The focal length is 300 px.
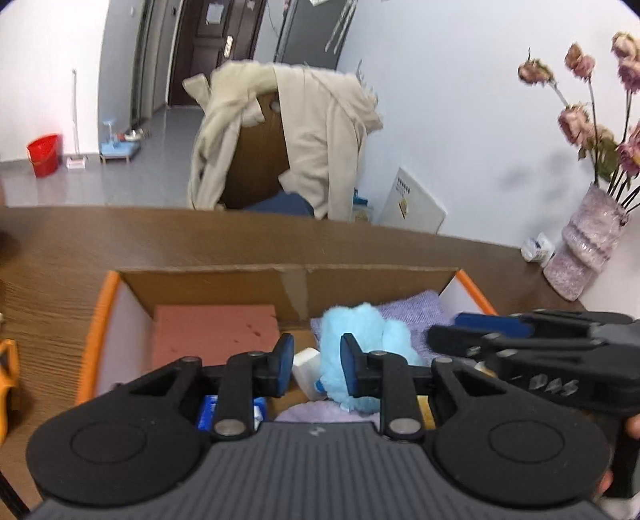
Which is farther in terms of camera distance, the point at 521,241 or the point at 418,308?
the point at 521,241

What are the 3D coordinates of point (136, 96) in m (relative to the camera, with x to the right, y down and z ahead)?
(-2.000, -1.871, 2.430)

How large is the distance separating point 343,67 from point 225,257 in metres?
2.437

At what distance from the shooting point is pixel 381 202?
1.477 metres

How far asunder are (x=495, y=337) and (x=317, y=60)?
276.0 centimetres

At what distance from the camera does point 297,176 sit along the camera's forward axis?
84.5 cm

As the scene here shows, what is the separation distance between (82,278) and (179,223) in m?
0.147

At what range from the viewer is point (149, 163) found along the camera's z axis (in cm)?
201.6

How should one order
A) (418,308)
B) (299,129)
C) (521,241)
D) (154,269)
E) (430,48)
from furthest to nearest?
(430,48) > (299,129) > (521,241) > (418,308) > (154,269)

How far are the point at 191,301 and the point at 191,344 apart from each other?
0.134ft

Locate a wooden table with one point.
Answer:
[60,248]

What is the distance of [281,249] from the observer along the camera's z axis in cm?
35.9

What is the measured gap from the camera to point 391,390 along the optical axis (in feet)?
0.245

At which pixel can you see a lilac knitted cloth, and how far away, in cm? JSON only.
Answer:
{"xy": [416, 308], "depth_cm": 26.9}

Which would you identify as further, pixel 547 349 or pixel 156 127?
pixel 156 127

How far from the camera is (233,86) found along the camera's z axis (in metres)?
0.698

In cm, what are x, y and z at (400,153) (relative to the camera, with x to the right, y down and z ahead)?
(38.7, -54.0, 131.2)

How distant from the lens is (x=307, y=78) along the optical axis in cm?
73.9

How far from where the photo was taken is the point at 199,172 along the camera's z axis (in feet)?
2.621
